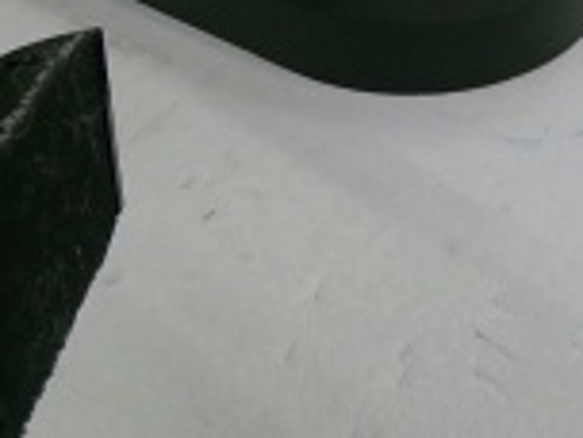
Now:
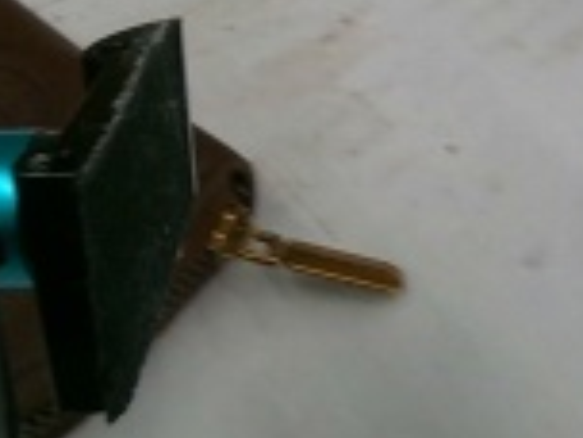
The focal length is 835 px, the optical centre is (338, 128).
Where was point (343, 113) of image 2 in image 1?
out of view
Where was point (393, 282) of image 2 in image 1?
hidden
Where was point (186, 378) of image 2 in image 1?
out of view
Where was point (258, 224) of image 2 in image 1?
out of view
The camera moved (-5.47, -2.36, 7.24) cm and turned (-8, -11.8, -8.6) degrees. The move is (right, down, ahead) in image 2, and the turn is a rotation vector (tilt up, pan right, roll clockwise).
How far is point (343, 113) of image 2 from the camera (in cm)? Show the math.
In image 1: out of view, so can't triangulate
Depth ≈ 19.5 cm
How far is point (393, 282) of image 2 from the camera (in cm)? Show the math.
In image 1: hidden, so can't triangulate
Depth ≈ 16.2 cm
